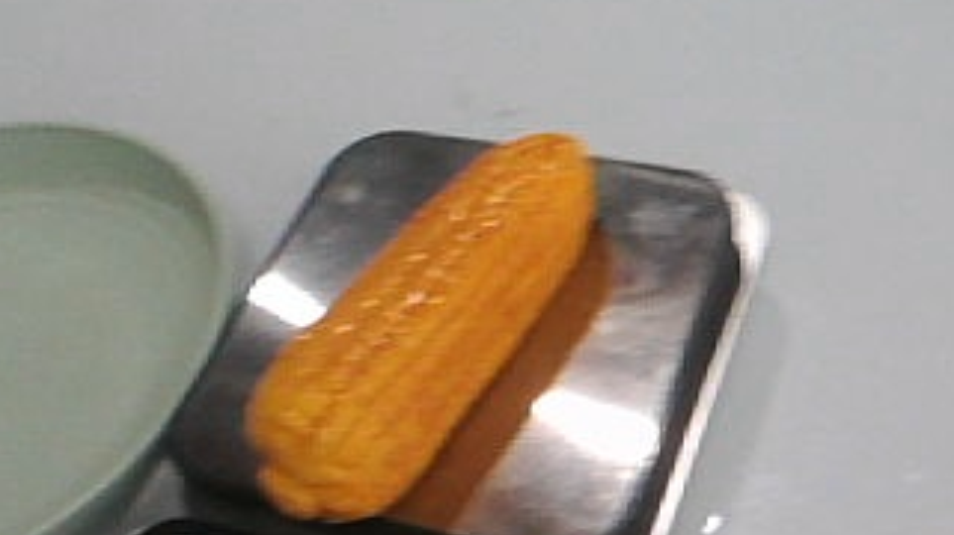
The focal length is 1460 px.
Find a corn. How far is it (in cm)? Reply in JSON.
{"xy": [355, 408], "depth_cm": 35.5}
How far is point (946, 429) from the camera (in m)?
0.417
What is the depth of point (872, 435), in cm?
41.9
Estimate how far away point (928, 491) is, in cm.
40.4
